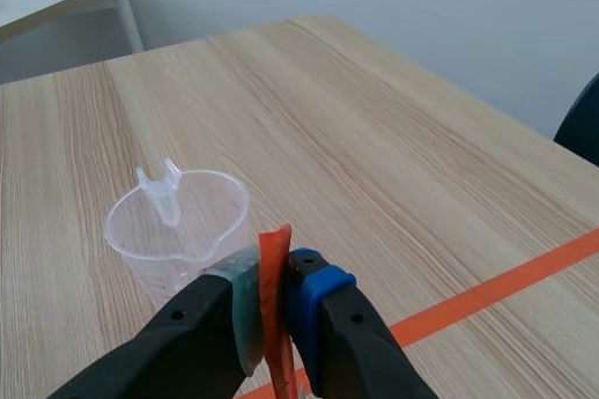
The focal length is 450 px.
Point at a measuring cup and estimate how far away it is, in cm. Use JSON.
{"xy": [179, 222], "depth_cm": 33.3}
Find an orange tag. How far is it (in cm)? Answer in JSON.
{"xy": [274, 242], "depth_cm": 11.5}
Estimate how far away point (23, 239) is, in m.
0.418
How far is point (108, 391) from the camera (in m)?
0.066
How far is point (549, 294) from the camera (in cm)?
33.4
